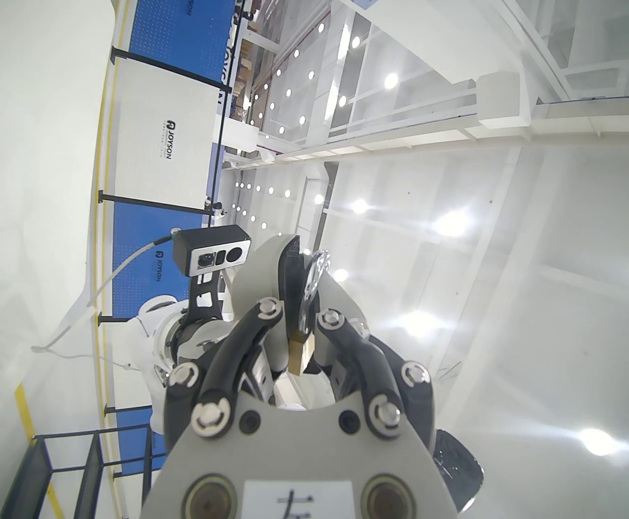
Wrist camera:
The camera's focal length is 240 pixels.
I want to know how far the spot at pixel (83, 404) is from the camera. Answer in a sentence.

The z-distance from the camera to the spot at pixel (83, 404) is 2.51 m.

What is the depth value of the spot at pixel (542, 78)? Answer in a sentence.

Seen from the camera, the spot at pixel (542, 78) lies at a depth of 2.87 m.

Checking: how far is the spot at pixel (167, 33) from my camera right now? Answer in a sentence.

In this image, the depth of the spot at pixel (167, 33) is roughly 2.16 m.

Where along the depth axis is the spot at pixel (122, 31), counting from the camera? Answer in a sentence.

Looking through the camera, the spot at pixel (122, 31) is about 2.02 m away.

Can you see whether the spot at pixel (462, 64) or the spot at pixel (74, 476) is farther from the camera? Answer in a sentence.

Of the spot at pixel (462, 64) and the spot at pixel (74, 476), the more distant from the viewpoint is the spot at pixel (462, 64).

What distance is the spot at pixel (223, 497) from the camera at? Answer in a sentence.

The spot at pixel (223, 497) has a depth from the camera of 0.05 m.

